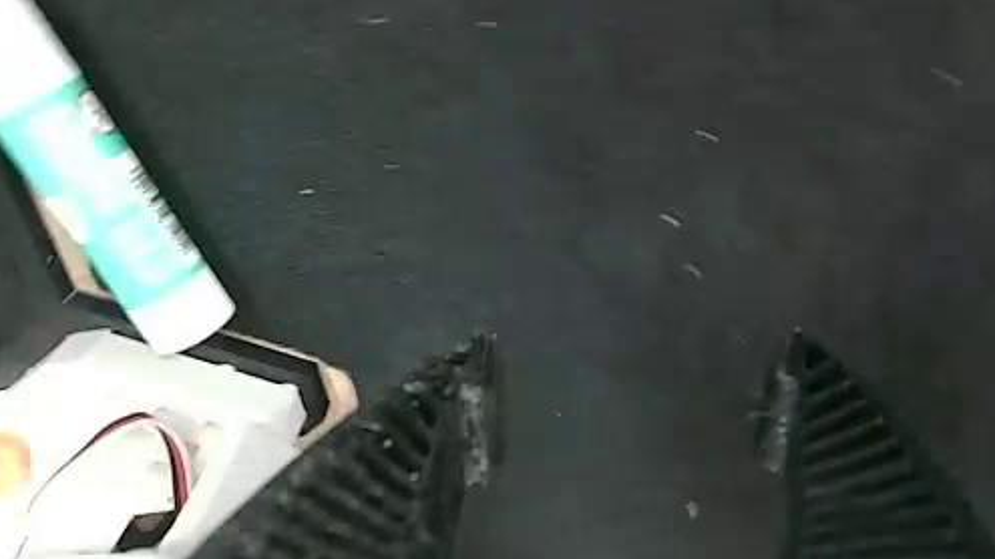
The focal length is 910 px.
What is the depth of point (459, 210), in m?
0.208
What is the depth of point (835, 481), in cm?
9.9
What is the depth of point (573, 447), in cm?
23.4
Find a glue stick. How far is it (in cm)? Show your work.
Position in the image: (85, 163)
Edge pixels: (38, 200), (124, 137)
Span in pixels = sqrt((124 - 38)^2 + (200 - 137)^2) = 107 px
Actual span ≈ 2.1 cm
Depth = focal length * actual span / span in pixels = 910 * 2.1 / 107 = 17.9 cm
